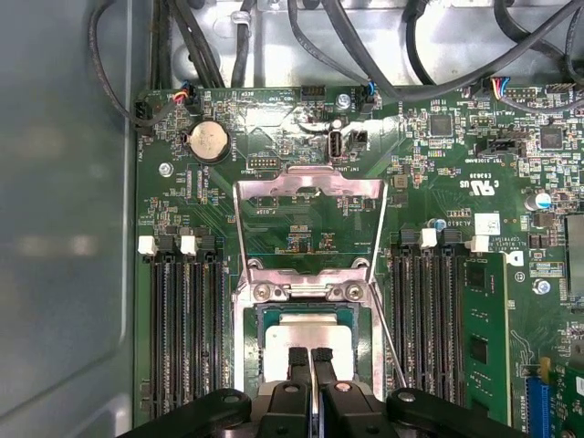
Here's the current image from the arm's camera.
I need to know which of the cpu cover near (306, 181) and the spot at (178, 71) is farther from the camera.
the spot at (178, 71)
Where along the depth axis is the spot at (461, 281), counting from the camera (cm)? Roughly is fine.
18 centimetres
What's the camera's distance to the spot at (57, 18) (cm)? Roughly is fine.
13 centimetres
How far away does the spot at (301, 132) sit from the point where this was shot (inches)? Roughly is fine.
8 inches
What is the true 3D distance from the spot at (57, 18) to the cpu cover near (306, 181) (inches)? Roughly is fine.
5 inches
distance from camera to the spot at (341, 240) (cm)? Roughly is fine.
19 centimetres
